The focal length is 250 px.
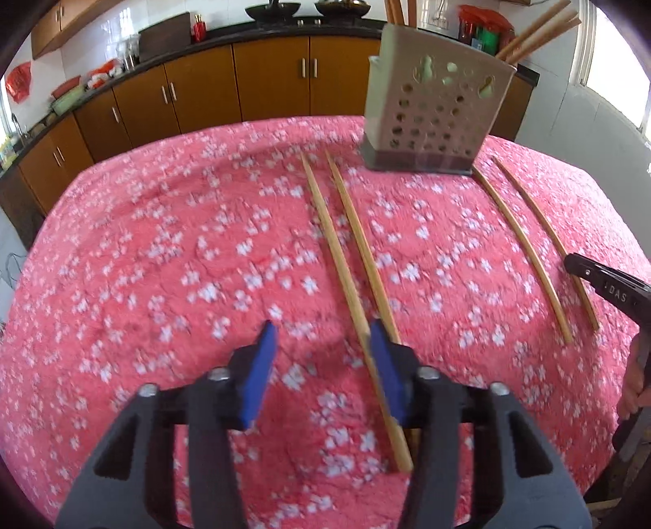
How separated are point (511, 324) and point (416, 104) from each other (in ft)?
0.614

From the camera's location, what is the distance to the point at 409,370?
0.078 m

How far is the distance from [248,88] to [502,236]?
1328 mm

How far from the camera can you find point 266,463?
0.301 ft

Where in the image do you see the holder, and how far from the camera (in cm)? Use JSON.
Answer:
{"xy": [431, 114], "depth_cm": 17.6}

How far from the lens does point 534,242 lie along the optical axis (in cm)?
18.1

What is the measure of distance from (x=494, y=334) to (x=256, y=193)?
0.210 m

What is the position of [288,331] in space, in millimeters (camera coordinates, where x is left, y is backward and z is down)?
(19, -135, 36)

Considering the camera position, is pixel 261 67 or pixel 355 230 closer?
pixel 355 230

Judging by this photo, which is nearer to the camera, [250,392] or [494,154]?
[250,392]

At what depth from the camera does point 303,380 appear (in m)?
0.119

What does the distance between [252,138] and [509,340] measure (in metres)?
0.319

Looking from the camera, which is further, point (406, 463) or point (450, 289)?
point (450, 289)

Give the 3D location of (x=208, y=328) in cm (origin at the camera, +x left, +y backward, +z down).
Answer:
(6.8, -13.2, 3.7)

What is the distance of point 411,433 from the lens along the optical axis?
10.1 centimetres

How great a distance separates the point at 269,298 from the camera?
0.477 ft

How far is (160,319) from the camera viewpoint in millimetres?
133

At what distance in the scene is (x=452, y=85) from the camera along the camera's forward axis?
0.149 m
